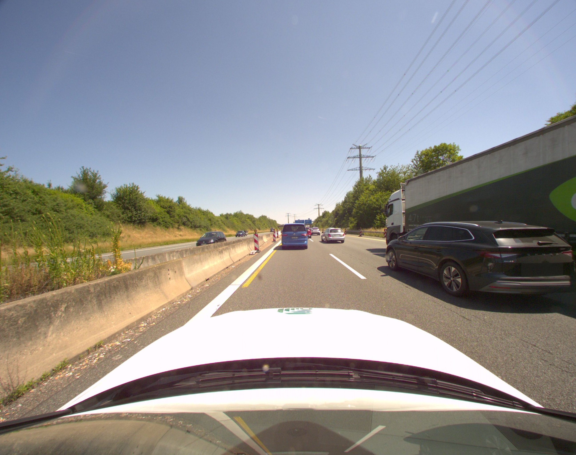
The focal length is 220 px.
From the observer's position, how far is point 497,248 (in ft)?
12.5

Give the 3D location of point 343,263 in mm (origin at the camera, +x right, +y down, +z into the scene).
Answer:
(2148, 1531, 8954)

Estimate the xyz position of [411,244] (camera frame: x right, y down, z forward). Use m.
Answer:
(3.43, 0.53, 6.20)

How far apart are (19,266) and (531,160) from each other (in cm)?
1053

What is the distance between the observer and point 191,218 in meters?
58.5

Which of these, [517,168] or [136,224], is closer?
[517,168]

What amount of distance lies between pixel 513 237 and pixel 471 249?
64 centimetres

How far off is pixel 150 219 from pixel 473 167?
4960cm

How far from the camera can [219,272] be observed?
24.7ft

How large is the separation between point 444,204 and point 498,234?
5.61m

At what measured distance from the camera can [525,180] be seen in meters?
5.81

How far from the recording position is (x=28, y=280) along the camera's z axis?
9.03ft

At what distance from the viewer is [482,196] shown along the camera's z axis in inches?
281

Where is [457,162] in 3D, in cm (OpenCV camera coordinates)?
(625, -236, 812)

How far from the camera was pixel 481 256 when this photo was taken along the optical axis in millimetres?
3989

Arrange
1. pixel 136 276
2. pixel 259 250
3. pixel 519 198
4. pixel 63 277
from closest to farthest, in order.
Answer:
1. pixel 63 277
2. pixel 136 276
3. pixel 519 198
4. pixel 259 250

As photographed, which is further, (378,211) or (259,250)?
(378,211)

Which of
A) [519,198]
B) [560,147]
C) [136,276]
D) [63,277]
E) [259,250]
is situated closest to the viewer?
[63,277]

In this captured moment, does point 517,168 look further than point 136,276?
Yes

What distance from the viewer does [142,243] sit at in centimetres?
2997

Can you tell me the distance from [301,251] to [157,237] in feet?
115

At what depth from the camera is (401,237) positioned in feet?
21.2

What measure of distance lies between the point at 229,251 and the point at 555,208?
10.1m
